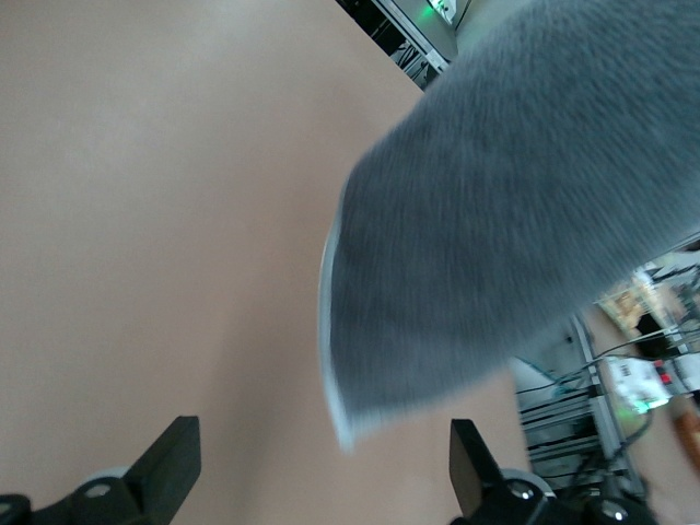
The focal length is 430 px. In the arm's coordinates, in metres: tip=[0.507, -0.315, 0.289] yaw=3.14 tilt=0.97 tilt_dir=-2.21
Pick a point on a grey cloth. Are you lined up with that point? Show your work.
Grey cloth: pixel (540, 172)
Where the gripper would land if lowered vertically: (110, 509)
Offset right in the image ≈ 0.022 m
Offset up in the image ≈ 0.073 m
Image right, in the arm's axes = (cos(yaw), sin(yaw)) = (cos(3.14), sin(3.14)) = (-1.000, 0.002)
Image up, in the arm's axes = (-sin(yaw), cos(yaw)) = (-0.002, -1.000)
Move = offset right * image right + offset up * image up = 0.022 * (-1.000, 0.002) + 0.073 * (-0.002, -1.000) = (-0.022, -0.073) m
Target = tip + move = (0.507, -0.315) + (-0.022, -0.073) = (0.485, -0.388) m
Length of the move = sqrt((-0.022)^2 + (-0.073)^2) = 0.076 m
Lined up (within 0.02 m)? 0.076 >= 0.02, so no
